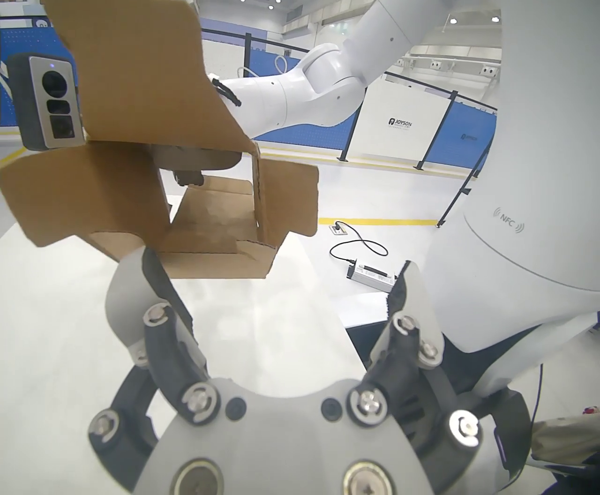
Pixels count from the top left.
**Point 369,337 vs point 60,176, which is nearer the lens? Reply in plain English.**
Point 60,176.

**Check whether the distance from the camera to point 79,392 is below 7 in.**
no

**Camera distance of point 110,343? A rough figure will do. Reply in plain English.**
Roughly 11 in from the viewpoint.

**Distance of point 249,91 from the lens? A rough figure will do. Reply in plain English.**
Estimated at 12 in.

**Say how far point 249,91 is from point 394,311. A rough figure will do. Reply in plain English.**
The distance is about 13 in.

**Is point 394,311 in front of point 360,188, as seen from the camera?**
yes

